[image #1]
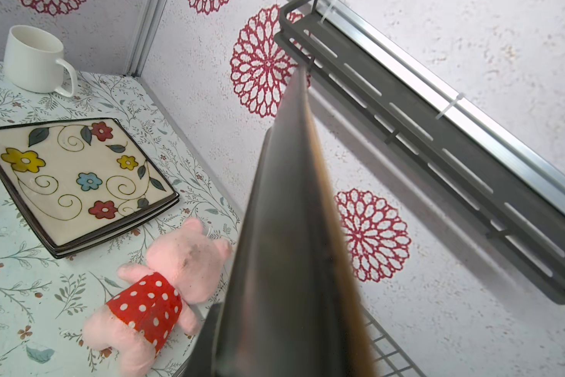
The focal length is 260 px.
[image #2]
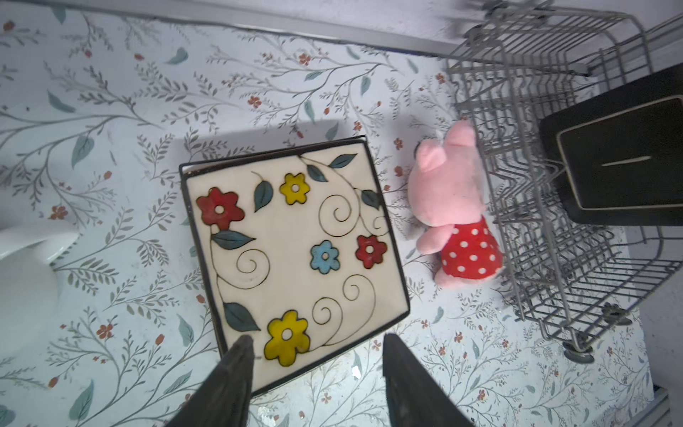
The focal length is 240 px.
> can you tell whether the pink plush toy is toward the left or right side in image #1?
Left.
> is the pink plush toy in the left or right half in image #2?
Right.
